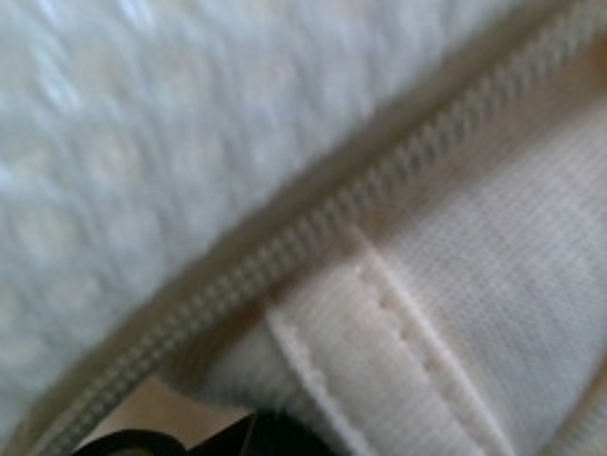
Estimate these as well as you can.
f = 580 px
[request] does the camera sit more than 90 millimeters from the zipper at <261, 261>
[reply] no
[request] Depth to pixel <324, 322>, please. [mm]
[reply] 61
[request] i need the depth for pixel <550, 420>
[mm]
[reply] 60
